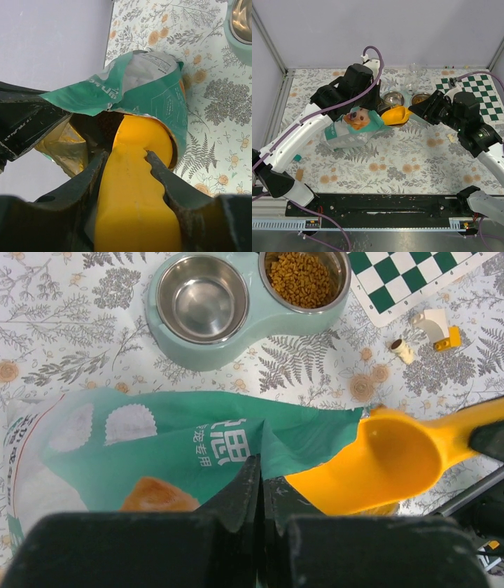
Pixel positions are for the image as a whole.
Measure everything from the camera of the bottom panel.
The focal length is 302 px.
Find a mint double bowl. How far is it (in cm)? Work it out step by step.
Position in the image: (248, 333)
Edges: (146, 311), (342, 311)
Apparent size = 342 - 146 = 196 px
Physical size ≈ 27.4 cm
Depth = focal length × physical size / apparent size = 302 × 27.4 / 196 = 42.2 cm
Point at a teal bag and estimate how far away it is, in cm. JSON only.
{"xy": [178, 441], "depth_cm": 17.0}
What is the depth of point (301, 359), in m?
0.466
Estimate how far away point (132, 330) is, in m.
0.422
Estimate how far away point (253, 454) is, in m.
0.142
